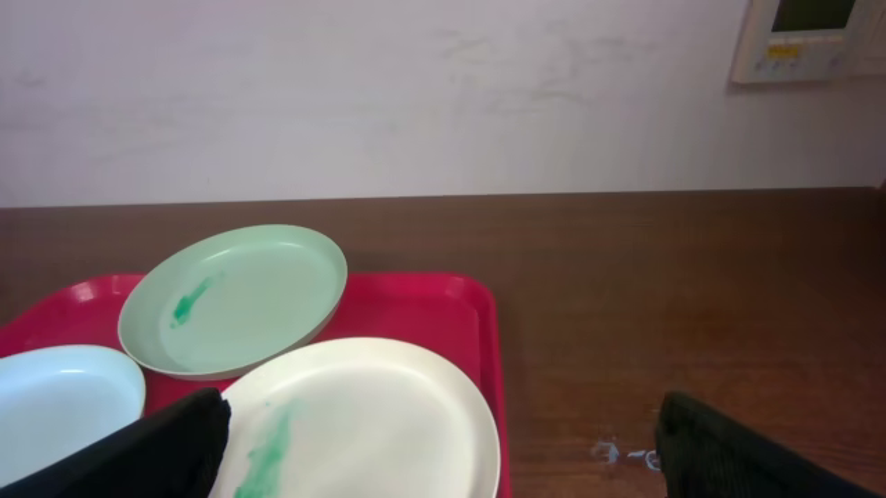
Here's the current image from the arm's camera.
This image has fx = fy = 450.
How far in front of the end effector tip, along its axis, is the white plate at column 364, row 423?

About 5.6 in

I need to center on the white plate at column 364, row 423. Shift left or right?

Left

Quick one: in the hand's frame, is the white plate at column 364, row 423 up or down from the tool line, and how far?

6.0 in down

